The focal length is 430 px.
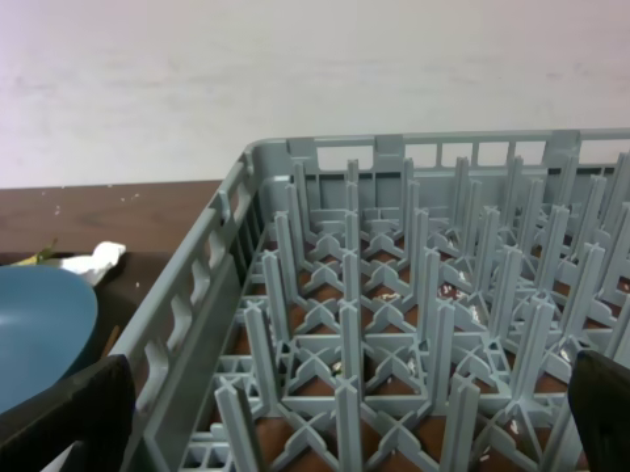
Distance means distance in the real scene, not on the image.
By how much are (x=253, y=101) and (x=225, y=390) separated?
46.3 centimetres

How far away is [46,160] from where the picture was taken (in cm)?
64.2

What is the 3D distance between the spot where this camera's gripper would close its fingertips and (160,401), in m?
0.173

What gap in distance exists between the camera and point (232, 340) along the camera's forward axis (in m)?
0.336

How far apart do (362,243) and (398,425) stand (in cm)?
22.2

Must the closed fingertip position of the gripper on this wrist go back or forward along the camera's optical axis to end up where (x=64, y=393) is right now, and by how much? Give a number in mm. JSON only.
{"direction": "back", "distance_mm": 22}

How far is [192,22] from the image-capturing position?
1.763 ft

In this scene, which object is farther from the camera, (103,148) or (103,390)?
(103,148)

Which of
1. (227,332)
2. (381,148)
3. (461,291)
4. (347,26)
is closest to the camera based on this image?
(227,332)

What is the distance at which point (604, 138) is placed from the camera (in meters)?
0.426

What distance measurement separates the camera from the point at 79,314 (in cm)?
34.0

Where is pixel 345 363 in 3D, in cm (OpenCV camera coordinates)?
(2.0, 8.1, 27.0)

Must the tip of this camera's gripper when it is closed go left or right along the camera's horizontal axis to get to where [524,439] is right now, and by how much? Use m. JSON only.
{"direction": "right", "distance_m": 0.113}

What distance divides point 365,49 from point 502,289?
38.2 cm

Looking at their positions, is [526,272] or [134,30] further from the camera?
[134,30]

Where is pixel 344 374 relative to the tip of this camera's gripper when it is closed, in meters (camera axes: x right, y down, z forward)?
(0.011, 0.054, 0.178)

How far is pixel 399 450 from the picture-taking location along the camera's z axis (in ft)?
0.796

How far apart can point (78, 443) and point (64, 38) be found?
626 mm

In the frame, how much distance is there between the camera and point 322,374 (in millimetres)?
290

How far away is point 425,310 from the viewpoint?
0.292 m

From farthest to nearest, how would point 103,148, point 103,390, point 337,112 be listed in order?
1. point 103,148
2. point 337,112
3. point 103,390

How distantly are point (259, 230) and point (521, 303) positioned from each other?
0.258 metres

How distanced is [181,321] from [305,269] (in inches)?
6.22

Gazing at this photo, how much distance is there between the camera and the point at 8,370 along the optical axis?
0.334m

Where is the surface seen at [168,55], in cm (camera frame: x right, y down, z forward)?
(-18.5, -23.1, 55.9)

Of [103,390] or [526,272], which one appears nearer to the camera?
[103,390]

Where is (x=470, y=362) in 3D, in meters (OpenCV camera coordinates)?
(0.106, 0.086, 0.281)
